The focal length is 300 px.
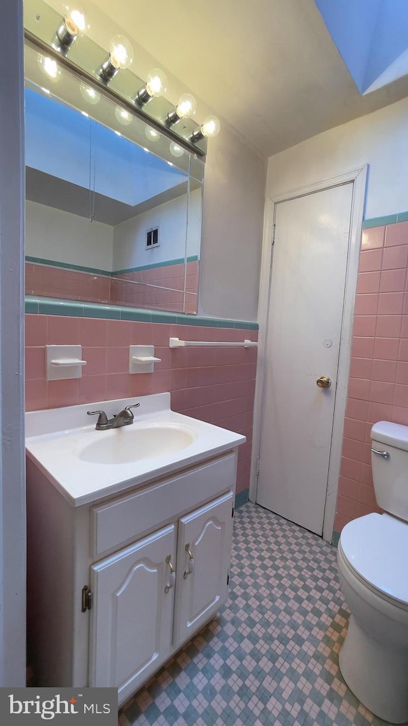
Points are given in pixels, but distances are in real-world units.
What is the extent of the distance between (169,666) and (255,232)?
6.75ft

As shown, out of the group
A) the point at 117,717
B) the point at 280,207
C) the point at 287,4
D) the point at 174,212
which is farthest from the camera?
the point at 280,207

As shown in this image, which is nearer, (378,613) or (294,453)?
(378,613)

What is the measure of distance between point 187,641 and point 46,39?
2.13 meters

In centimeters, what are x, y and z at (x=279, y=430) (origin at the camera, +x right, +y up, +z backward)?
(48, -43, -187)

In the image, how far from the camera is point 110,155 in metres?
1.17

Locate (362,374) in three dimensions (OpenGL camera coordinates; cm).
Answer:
(82, -6, -153)

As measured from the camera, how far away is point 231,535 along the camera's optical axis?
43.9 inches

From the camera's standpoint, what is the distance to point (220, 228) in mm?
1580

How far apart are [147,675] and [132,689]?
0.05 meters

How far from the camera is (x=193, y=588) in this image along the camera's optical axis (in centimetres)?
99

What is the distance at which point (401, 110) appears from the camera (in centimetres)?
134

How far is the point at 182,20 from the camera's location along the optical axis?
1041mm

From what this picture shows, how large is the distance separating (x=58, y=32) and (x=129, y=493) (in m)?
1.44

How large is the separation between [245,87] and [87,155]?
2.56 ft

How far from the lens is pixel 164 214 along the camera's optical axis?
138 cm

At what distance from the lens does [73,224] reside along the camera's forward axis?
1.08 meters

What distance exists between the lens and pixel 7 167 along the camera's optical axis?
496 mm

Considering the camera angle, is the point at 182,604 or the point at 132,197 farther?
the point at 132,197

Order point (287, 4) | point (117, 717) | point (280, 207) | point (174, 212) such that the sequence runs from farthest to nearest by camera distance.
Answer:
point (280, 207) > point (174, 212) > point (287, 4) > point (117, 717)

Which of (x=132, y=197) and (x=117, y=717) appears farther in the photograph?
(x=132, y=197)

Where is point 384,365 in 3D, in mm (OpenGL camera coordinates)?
(887, -11, -1451)

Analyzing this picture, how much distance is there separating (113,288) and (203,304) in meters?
0.50
